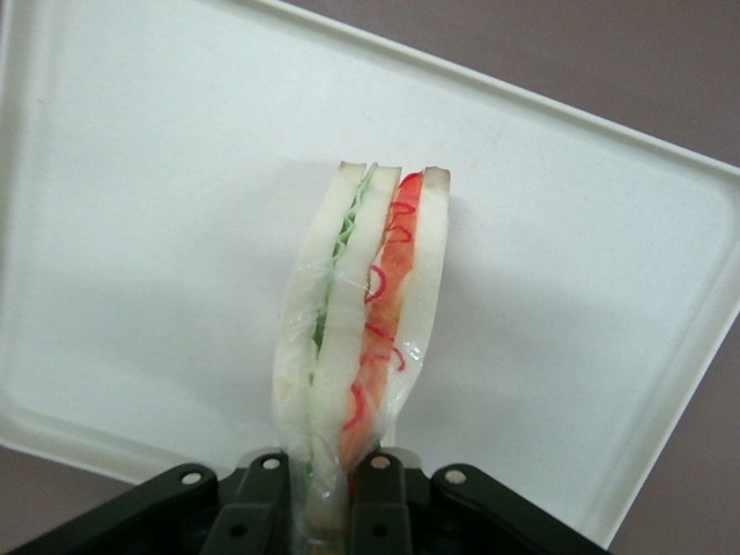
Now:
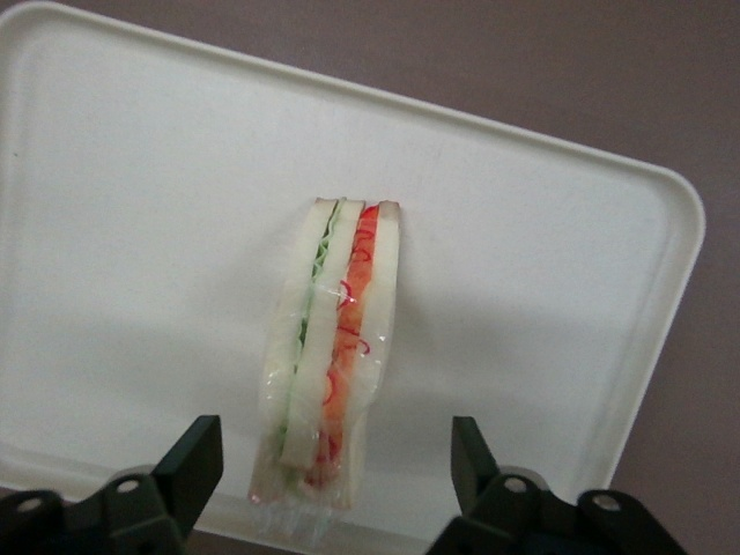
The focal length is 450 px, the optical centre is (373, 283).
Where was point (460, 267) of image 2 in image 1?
[508, 259]
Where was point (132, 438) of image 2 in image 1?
[149, 411]
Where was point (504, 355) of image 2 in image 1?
[544, 354]
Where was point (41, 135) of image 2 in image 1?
[68, 82]
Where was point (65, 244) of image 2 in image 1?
[88, 203]
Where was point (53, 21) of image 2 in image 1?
out of view
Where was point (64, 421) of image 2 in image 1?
[79, 388]
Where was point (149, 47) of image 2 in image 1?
out of view
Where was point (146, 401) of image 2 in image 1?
[165, 374]
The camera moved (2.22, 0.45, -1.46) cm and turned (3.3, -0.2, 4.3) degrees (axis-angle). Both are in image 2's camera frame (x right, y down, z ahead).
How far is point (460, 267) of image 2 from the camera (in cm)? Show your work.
In image 1: (508, 259)
Lens distortion: small
Without the rotation = (508, 259) rotated by (-3.3, 0.2, -4.3) degrees = (508, 275)
Shift in x = 508 - 460 = 48 px
Pixels from centre = 508 - 373 = 135 px
Depth = (focal length · move right - pixels from centre · move ahead) / shift = (450 · 2.22 - 135 · (-1.46)) / 48 = (999 - (-197.1)) / 48 = 1196.1 / 48 = 24.9 cm
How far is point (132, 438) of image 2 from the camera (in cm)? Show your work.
In image 1: (149, 411)
Lens distortion: small
Without the rotation = (149, 411) rotated by (-3.3, 0.2, -4.3) degrees = (158, 456)
Shift in x = 158 - 132 = 26 px
Pixels from centre = 158 - 373 = -215 px
Depth = (focal length · move right - pixels from centre · move ahead) / shift = (450 · 2.22 - (-215) · (-1.46)) / 26 = (999 - 313.9) / 26 = 685.1 / 26 = 26.4 cm
